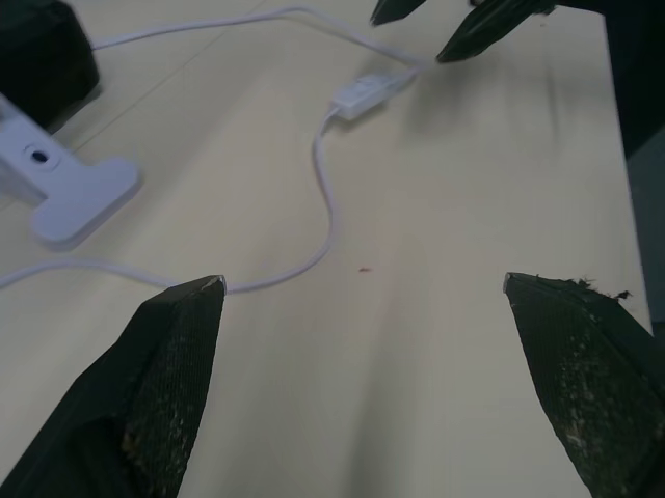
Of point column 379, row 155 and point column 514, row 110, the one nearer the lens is point column 379, row 155.
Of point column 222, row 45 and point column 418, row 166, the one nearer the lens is point column 418, row 166.
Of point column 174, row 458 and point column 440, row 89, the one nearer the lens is point column 174, row 458.
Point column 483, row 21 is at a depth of 25.5 centimetres.
